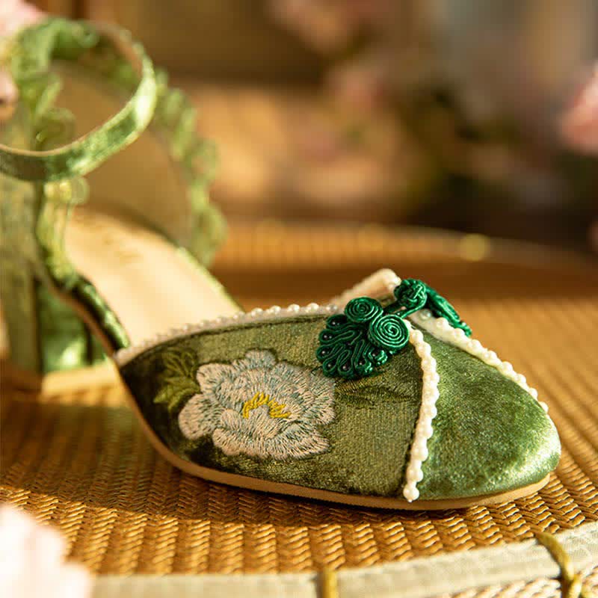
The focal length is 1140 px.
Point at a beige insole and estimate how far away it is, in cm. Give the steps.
Pixel: (142, 275)
Edges: (67, 227), (227, 315)
Apparent size = sqrt((227 - 67)**2 + (315 - 227)**2) = 183 px
True size ~ 6.2 cm
Distance from the camera = focal length * true size / apparent size = 1140 * 6.2 / 183 = 38.6 cm
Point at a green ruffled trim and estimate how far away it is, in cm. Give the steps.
Pixel: (125, 78)
Edges: (20, 34), (224, 222)
Apparent size = sqrt((224 - 20)**2 + (222 - 34)**2) = 277 px
True size ~ 9.8 cm
Distance from the camera = focal length * true size / apparent size = 1140 * 9.8 / 277 = 40.3 cm
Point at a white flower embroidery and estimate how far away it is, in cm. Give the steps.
Pixel: (261, 407)
Edges: (186, 404), (333, 412)
Apparent size = sqrt((333 - 186)**2 + (412 - 404)**2) = 147 px
True size ~ 3.6 cm
Distance from the camera = focal length * true size / apparent size = 1140 * 3.6 / 147 = 27.9 cm
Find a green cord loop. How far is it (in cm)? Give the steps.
Pixel: (377, 329)
Edges: (318, 360), (441, 296)
Apparent size = sqrt((441 - 318)**2 + (360 - 296)**2) = 139 px
True size ~ 3.3 cm
Distance from the camera = focal length * true size / apparent size = 1140 * 3.3 / 139 = 27.1 cm
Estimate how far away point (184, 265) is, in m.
0.41
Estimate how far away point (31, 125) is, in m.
0.34
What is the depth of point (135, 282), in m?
0.38
